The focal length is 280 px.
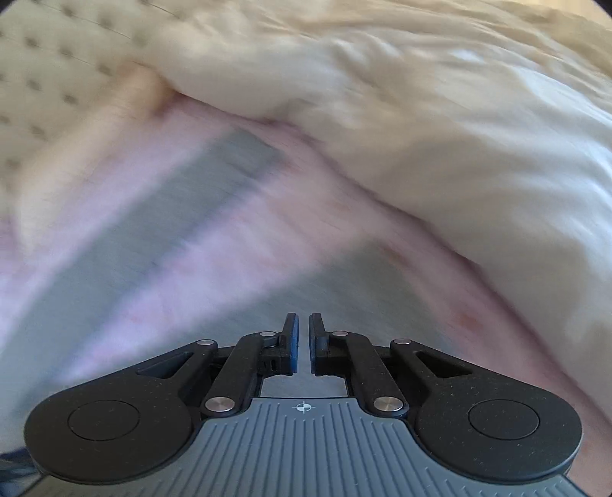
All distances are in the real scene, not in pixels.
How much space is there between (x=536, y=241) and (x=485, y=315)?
0.065 metres

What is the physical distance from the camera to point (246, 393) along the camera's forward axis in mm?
61

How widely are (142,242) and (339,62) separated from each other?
325 millimetres

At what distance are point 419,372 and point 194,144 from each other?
0.444m

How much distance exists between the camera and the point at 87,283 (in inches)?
12.21

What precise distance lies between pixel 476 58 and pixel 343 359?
0.271 m

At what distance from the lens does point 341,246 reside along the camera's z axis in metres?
0.240

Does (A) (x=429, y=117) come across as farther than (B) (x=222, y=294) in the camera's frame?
No

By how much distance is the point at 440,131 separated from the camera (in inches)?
6.60

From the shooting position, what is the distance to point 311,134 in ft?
1.030

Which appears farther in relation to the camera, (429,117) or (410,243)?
(410,243)

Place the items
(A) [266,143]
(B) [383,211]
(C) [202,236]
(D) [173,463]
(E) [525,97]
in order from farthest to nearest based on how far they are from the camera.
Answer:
(A) [266,143], (C) [202,236], (B) [383,211], (E) [525,97], (D) [173,463]

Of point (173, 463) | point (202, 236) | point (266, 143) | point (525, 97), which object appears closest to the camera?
point (173, 463)

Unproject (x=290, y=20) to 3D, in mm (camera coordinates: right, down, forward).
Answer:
(-33, -499, 436)

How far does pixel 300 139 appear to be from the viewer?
0.330 m

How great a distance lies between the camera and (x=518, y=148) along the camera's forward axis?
13.0 cm

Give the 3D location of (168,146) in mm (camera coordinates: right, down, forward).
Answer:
(-236, -194, 422)

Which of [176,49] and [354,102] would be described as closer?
[354,102]

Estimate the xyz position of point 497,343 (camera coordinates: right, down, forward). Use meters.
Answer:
(0.130, 0.057, 0.155)

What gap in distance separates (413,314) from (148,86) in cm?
68.4

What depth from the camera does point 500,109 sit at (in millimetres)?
142

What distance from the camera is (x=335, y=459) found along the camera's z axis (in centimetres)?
4.2

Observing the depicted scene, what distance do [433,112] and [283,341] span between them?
0.630 feet
